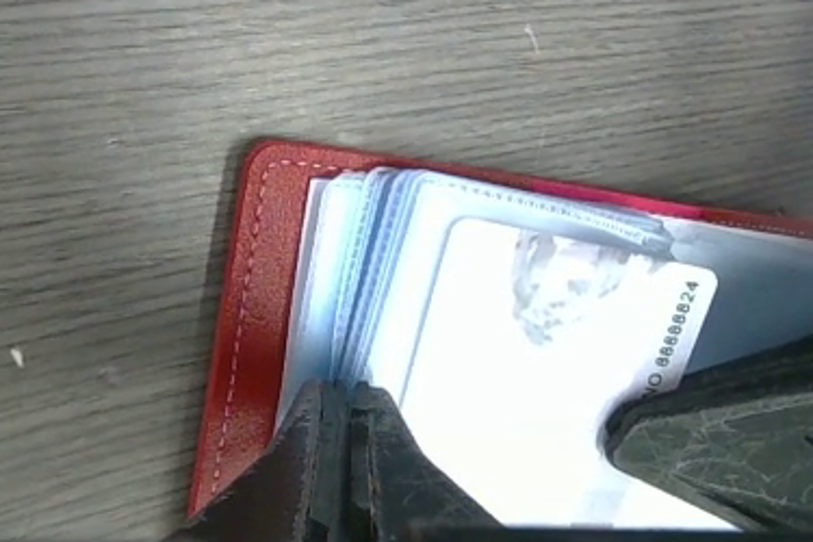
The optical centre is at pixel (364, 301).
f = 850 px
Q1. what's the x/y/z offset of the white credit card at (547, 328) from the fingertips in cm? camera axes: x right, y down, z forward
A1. 3.7, -1.3, 0.8

